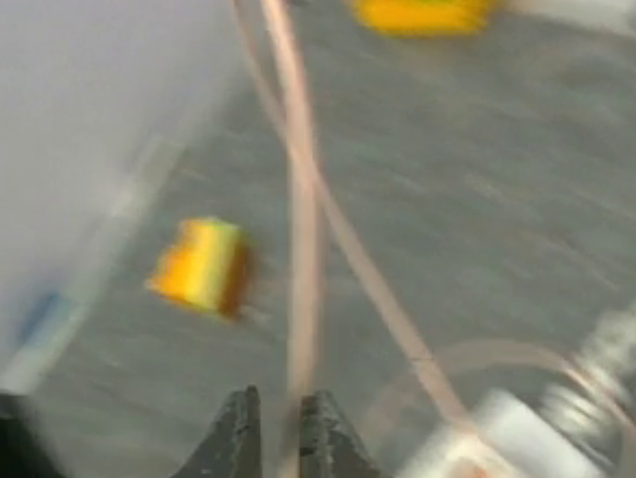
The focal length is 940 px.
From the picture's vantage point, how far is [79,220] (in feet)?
3.022

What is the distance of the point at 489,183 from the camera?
2.309 feet

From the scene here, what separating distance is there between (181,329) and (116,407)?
0.084 m

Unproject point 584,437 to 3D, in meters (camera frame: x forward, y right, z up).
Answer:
(0.569, 0.162, -0.121)

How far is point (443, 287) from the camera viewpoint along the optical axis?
0.675 meters

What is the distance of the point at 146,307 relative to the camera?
2.657ft

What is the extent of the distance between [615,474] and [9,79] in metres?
0.592

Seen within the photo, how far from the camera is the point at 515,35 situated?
2.517 feet

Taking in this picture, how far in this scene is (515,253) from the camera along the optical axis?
2.176 feet

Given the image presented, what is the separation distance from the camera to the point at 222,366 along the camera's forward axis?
737 millimetres

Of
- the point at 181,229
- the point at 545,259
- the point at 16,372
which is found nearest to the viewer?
the point at 545,259

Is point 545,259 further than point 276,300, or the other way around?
point 276,300

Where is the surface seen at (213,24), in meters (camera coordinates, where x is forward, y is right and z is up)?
(0.960, -0.106, 0.214)

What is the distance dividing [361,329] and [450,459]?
196 millimetres

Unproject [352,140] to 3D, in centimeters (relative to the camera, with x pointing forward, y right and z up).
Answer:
(79.3, 2.8, 8.1)

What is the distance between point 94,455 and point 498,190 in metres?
0.384

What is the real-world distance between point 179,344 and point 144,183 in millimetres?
192

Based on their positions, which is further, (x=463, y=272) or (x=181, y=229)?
(x=181, y=229)

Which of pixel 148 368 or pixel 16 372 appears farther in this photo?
pixel 16 372

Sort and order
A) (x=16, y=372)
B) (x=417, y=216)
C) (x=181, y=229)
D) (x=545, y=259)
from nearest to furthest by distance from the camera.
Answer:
(x=545, y=259) → (x=417, y=216) → (x=181, y=229) → (x=16, y=372)

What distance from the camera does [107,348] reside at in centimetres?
80.9

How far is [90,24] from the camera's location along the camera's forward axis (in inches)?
33.95

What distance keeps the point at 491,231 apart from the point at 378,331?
0.108m
